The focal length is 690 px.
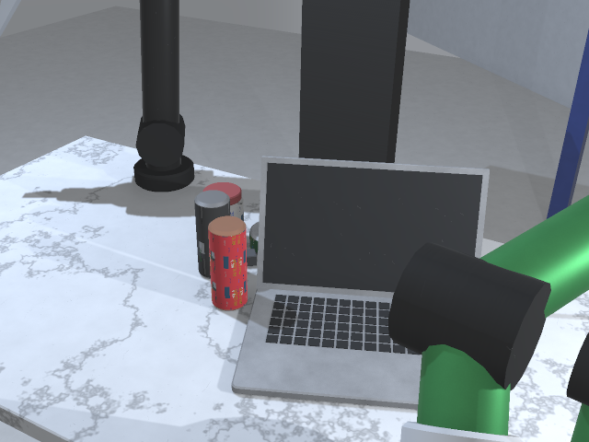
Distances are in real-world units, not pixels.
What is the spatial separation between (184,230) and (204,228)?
0.188 m

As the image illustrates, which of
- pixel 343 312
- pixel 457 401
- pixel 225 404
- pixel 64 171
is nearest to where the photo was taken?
pixel 457 401

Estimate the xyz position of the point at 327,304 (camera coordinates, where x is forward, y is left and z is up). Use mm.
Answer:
(1010, -48, -121)

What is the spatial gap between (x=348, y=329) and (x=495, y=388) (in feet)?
1.837

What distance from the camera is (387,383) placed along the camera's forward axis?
2.848 feet

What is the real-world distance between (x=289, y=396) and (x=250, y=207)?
19.94 inches

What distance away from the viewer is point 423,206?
99.9 cm

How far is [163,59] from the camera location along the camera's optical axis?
1240 millimetres

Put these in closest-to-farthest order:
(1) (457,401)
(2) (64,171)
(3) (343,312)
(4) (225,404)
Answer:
1. (1) (457,401)
2. (4) (225,404)
3. (3) (343,312)
4. (2) (64,171)

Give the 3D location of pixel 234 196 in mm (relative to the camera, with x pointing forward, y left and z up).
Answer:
(1119, 98, 39)

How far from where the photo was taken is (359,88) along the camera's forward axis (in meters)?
2.222

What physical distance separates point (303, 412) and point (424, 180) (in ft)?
1.221

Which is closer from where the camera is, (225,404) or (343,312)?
(225,404)

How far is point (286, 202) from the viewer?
3.333ft

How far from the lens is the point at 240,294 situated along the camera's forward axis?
1.002 metres

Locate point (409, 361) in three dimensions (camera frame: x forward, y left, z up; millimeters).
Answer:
(905, -151, -183)

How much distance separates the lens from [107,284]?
1.068 metres

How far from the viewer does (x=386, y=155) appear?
7.476 feet

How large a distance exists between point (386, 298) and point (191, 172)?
52.6 cm

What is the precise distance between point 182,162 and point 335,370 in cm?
64.5

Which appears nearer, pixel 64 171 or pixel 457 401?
pixel 457 401

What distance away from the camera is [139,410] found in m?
0.837
